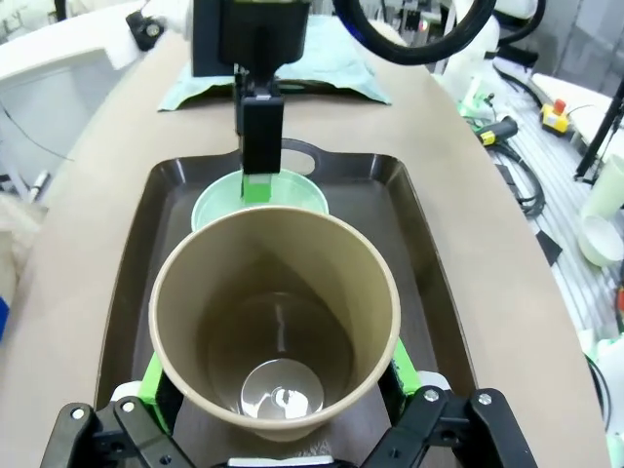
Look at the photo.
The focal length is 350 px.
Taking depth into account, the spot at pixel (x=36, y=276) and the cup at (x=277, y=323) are 297 millimetres apart.
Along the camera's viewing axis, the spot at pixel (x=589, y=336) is 419 millimetres out.
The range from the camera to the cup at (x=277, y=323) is 186 millimetres.
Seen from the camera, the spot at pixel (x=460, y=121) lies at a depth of 514 millimetres.
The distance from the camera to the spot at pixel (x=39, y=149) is 1583 millimetres.
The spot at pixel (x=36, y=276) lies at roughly 302 millimetres from the camera.
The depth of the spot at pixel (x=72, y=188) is 385 millimetres.
